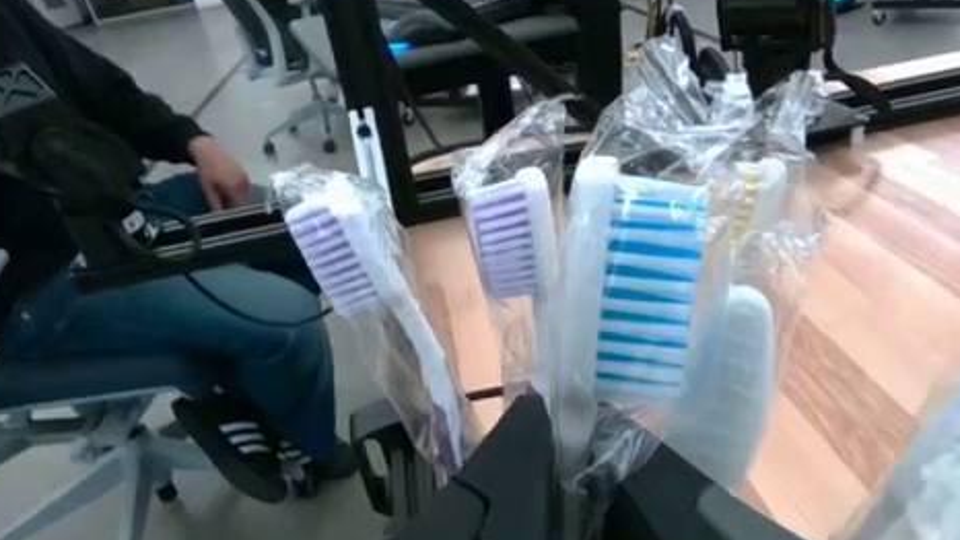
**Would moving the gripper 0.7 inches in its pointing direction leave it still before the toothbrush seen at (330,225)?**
Yes.

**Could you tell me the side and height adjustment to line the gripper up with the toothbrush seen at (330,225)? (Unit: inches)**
Left: 1.7 inches, up: 1.0 inches.

